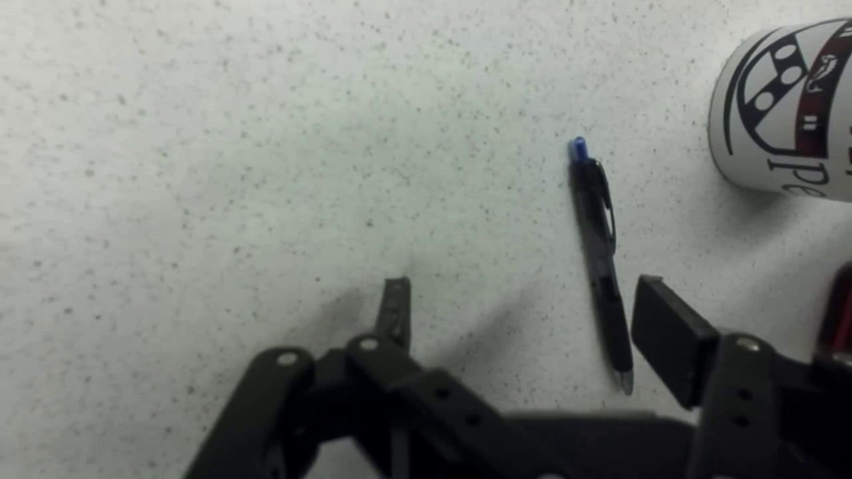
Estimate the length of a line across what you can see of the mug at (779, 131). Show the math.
Actual size ≈ 7.6 cm
Opposite edges: (779, 27), (779, 192)
Size in the image = 192 - 27 = 165 px
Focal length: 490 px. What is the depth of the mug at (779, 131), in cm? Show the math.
Depth = focal length × actual size / size in the image = 490 × 7.6 / 165 = 22.6 cm
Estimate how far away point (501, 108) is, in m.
0.196
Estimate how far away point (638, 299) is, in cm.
16.0
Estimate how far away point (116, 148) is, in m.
0.148
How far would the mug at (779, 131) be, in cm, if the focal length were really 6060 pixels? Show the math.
Depth = focal length × actual size / size in the image = 6060 × 7.6 / 165 = 279.1 cm
